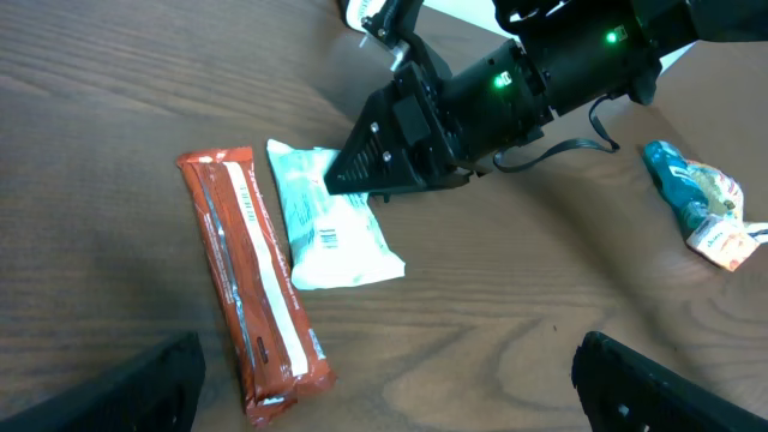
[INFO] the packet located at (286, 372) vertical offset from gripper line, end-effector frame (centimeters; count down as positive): 9.5
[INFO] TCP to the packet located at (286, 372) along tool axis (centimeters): 8.0
